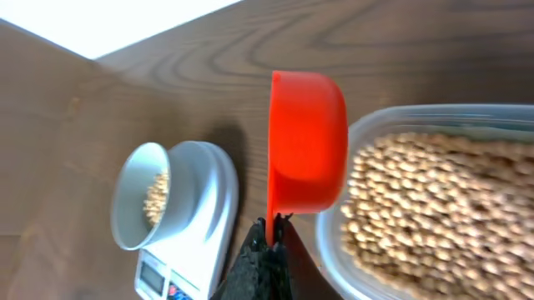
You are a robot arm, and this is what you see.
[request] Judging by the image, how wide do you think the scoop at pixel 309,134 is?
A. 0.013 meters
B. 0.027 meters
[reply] B. 0.027 meters
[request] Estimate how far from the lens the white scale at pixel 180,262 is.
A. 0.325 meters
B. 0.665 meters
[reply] A. 0.325 meters
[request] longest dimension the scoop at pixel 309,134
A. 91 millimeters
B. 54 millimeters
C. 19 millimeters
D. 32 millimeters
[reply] B. 54 millimeters
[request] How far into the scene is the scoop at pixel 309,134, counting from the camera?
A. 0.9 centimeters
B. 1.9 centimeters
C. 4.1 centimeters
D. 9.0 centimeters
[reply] D. 9.0 centimeters
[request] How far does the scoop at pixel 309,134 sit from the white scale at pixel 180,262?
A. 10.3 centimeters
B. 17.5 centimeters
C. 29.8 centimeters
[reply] C. 29.8 centimeters
